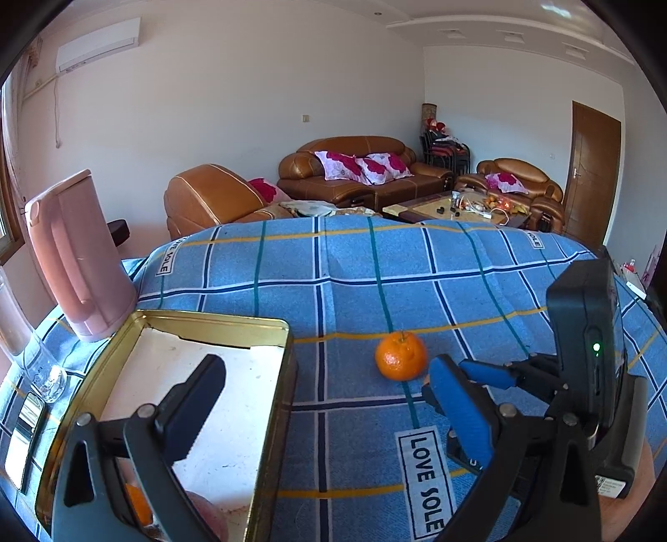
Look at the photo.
pixel (352, 76) or pixel (299, 306) nearer to camera Answer: pixel (299, 306)
camera to pixel (339, 337) distance pls
(in cm) Just the number. Answer: 25.8
I'd like to know which is nearer the camera: pixel (472, 322) or pixel (157, 225). Answer: pixel (472, 322)
Distance of pixel (403, 383) from the lens? (in cm) Just the number. Answer: 21.5
